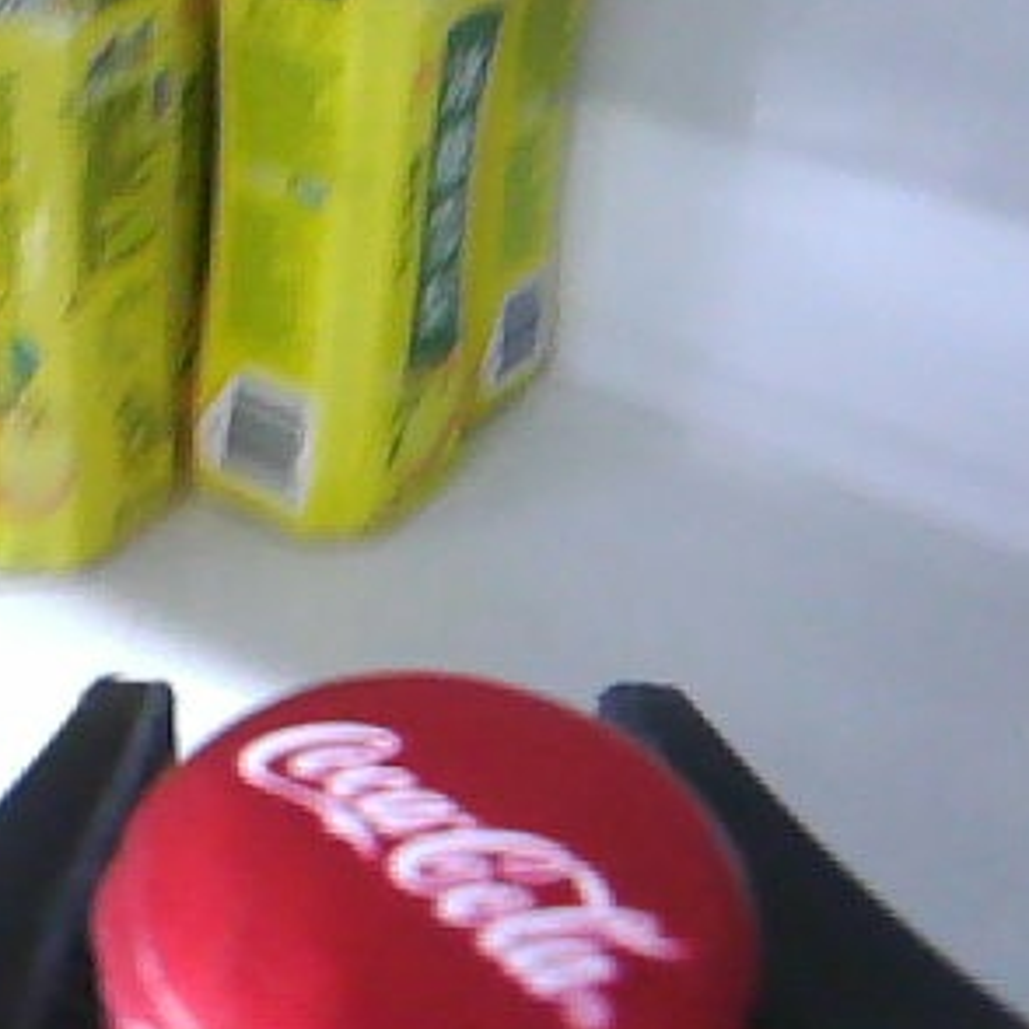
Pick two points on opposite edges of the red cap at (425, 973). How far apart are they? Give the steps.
Physical size ≈ 2.9 cm
Opposite edges: (99, 973), (757, 973)
Size in pixels = 757 - 99 = 658 px
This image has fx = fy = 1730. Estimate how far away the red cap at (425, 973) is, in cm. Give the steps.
Depth = focal length × physical size / size in pixels = 1730 × 2.9 / 658 = 7.6 cm
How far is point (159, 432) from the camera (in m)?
0.417
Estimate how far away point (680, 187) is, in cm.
47.1
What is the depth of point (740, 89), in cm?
45.1
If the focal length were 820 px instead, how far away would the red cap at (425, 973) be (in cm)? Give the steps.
Depth = focal length × physical size / size in pixels = 820 × 2.9 / 658 = 3.6 cm
